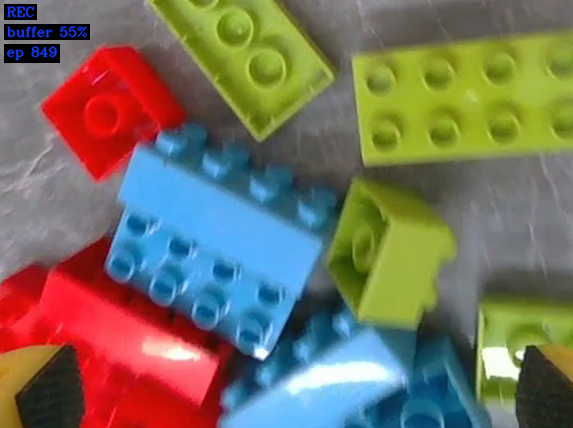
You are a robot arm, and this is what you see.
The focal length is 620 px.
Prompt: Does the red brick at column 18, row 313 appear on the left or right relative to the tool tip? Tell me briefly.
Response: The red brick at column 18, row 313? left.

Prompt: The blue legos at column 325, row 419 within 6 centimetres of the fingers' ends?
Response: No.

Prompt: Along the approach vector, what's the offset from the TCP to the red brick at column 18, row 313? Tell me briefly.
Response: 10.5 centimetres along the approach axis.

